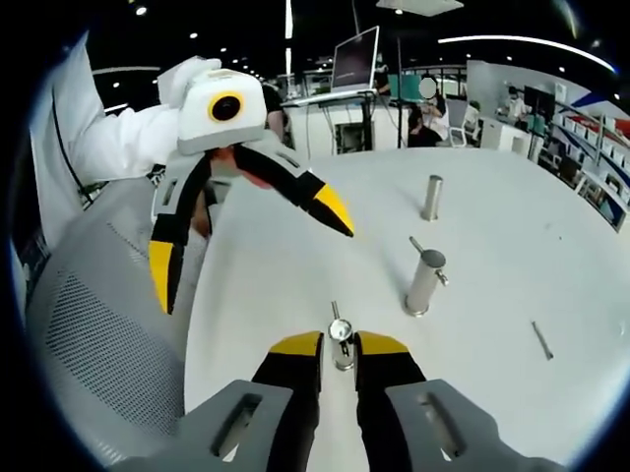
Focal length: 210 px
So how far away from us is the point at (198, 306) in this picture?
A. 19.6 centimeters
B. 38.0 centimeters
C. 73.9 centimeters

A. 19.6 centimeters

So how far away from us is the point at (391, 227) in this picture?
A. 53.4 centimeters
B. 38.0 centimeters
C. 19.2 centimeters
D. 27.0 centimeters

D. 27.0 centimeters

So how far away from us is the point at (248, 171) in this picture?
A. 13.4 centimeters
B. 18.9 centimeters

B. 18.9 centimeters

